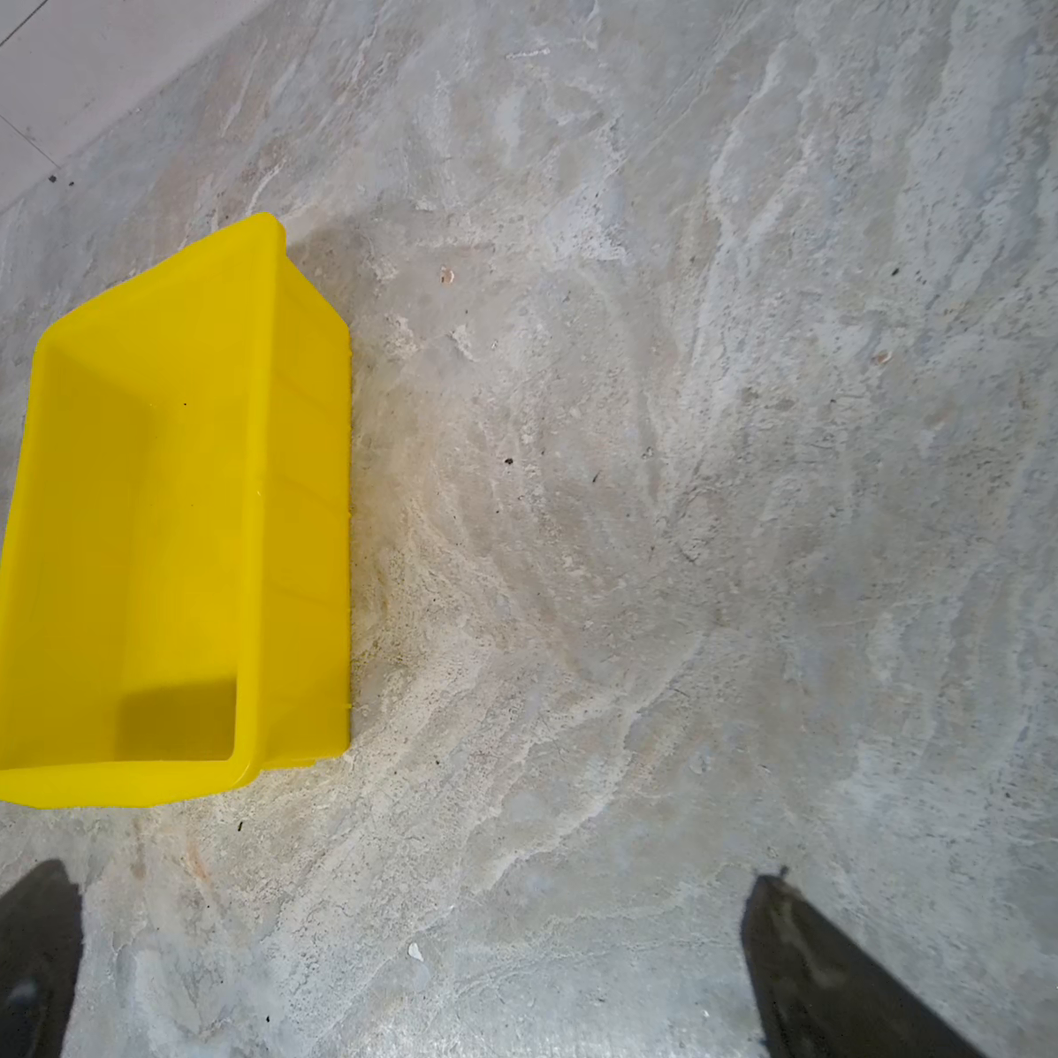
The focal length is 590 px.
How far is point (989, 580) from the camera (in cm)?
18.7
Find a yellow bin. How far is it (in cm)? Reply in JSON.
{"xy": [164, 679], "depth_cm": 33.8}
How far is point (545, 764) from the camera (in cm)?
23.6
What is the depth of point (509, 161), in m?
0.312
